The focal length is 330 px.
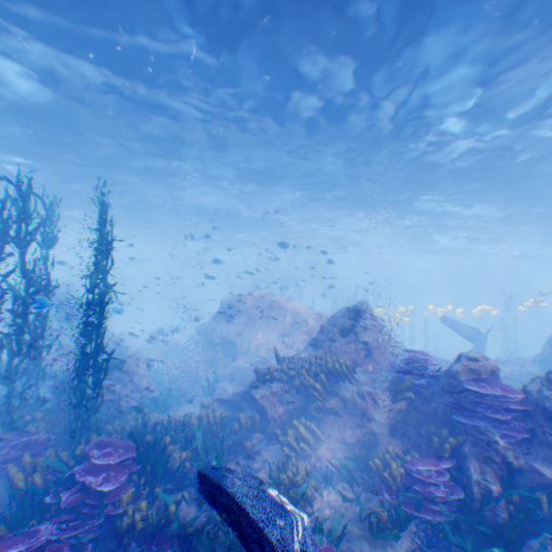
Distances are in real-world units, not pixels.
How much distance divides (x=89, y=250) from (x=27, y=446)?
166 ft

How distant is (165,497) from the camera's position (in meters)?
6.14

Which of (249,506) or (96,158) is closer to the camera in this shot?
(249,506)

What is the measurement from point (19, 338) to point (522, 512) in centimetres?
1175

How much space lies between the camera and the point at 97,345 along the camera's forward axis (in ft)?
27.5

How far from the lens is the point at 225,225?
110 feet

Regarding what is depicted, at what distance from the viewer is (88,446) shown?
6.59m

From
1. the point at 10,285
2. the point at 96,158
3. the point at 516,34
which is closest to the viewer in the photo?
the point at 10,285

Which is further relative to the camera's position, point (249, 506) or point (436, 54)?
point (436, 54)

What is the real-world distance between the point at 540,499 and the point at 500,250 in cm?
4113

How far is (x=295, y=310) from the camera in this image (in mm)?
19372

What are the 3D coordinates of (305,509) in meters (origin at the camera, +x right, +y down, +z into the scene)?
(0.60, 4.73, 6.64)

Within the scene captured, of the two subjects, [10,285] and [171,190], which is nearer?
[10,285]

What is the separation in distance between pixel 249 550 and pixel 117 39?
13.6m

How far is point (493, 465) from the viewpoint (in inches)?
253

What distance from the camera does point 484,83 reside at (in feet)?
38.9

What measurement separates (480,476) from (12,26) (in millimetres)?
17214

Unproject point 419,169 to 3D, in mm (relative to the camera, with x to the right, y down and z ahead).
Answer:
(8171, -6097, 18879)

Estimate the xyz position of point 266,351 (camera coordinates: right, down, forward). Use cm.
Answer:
(-52, 404, 1750)

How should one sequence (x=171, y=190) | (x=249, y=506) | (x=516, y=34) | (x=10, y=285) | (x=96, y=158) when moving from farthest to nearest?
(x=171, y=190) → (x=96, y=158) → (x=516, y=34) → (x=10, y=285) → (x=249, y=506)

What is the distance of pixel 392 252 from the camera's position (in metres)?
43.6

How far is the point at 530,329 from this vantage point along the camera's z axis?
44800mm

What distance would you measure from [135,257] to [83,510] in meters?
56.6
